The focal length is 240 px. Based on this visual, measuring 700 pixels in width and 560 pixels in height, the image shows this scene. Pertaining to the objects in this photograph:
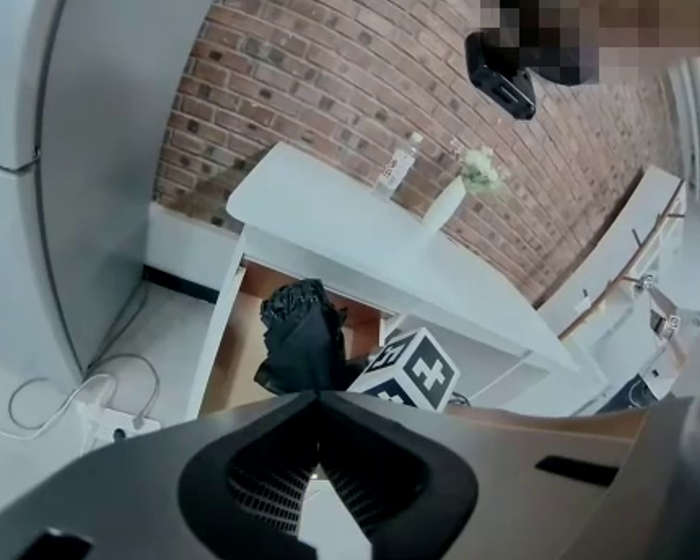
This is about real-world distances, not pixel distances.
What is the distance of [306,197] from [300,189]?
0.097 ft

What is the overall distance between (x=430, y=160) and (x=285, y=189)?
25.96 inches

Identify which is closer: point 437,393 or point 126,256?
point 437,393

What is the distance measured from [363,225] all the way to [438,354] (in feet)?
0.933

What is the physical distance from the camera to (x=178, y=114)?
55.1 cm

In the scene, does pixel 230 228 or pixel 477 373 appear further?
pixel 230 228

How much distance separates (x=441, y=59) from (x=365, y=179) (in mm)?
474

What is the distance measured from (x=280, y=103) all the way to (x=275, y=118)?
4.7 cm

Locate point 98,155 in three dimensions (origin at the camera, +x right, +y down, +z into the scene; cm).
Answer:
(-45.7, -23.5, 28.3)

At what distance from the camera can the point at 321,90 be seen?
0.615m

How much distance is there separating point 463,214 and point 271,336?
0.964m

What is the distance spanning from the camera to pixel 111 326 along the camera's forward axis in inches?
23.61

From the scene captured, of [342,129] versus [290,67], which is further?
[342,129]

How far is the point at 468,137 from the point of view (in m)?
0.781

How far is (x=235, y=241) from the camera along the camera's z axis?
0.829m

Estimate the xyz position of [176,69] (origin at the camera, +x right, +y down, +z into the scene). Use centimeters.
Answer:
(-41.9, -54.2, 40.7)

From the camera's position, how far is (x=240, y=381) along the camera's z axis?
1.207 feet

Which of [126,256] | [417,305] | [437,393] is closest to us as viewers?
[437,393]

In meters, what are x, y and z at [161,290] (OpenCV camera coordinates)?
(-0.773, 0.049, 0.842)

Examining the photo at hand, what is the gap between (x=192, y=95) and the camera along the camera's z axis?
0.530 metres

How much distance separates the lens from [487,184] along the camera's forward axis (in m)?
0.697

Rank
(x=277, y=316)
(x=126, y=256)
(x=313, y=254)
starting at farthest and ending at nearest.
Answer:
(x=126, y=256) → (x=313, y=254) → (x=277, y=316)

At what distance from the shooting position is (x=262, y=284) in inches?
15.84
